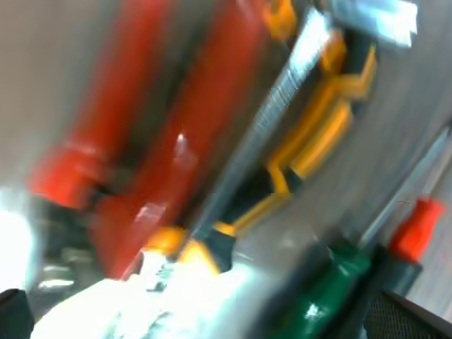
Input: How much farther forward along the approach axis is the green-handled screwdriver at x=320, y=311 than the fingertips? In centimeters, please. Round it. Digits only.
Output: 3
Input: The green-handled screwdriver at x=320, y=311, relative to the gripper: left side or right side?
Output: right
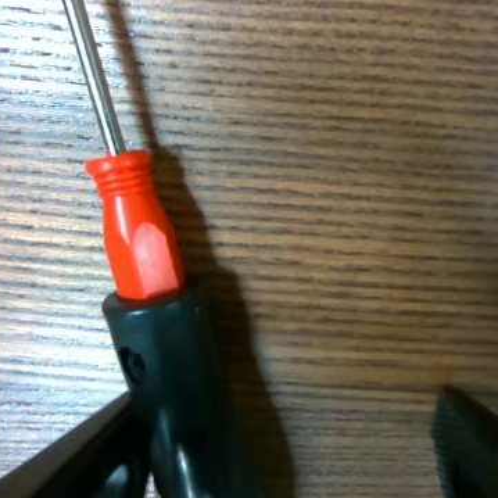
Input: The screwdriver at x=139, y=249, relative to the gripper: left side or right side?
Output: left
